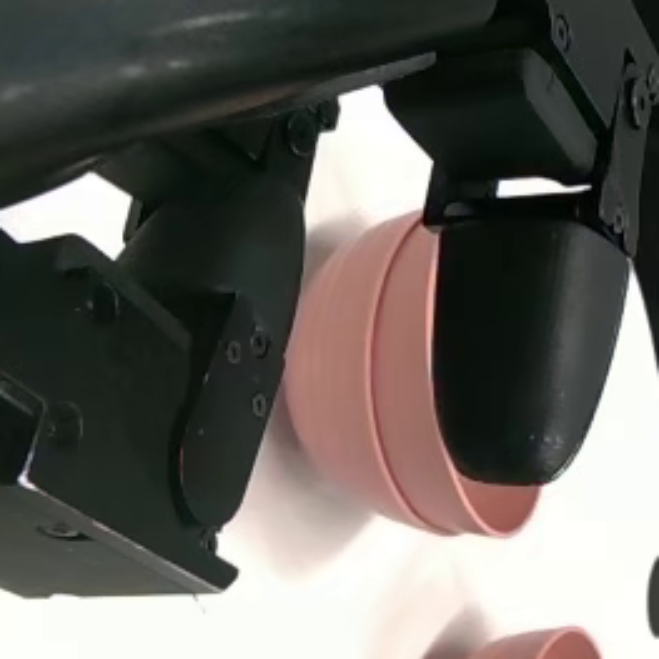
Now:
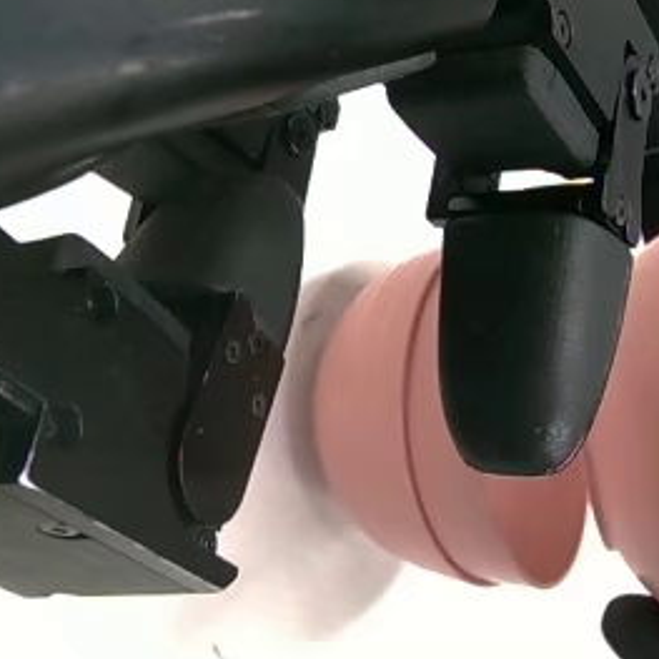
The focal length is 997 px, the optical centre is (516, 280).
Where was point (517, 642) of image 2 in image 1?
[482, 583]
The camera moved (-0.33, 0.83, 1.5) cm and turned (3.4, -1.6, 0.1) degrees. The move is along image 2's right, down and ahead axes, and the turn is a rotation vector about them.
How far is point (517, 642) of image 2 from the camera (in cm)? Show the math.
Same point in image 1: (482, 583)
Lens distortion: small
With the camera's turn undone = (482, 583) rotated by (-3.4, 1.6, -0.1) degrees = (510, 649)
Disparity in x = 510 − 517 = -7 px, too small to triangulate
Depth ≈ 46.5 cm
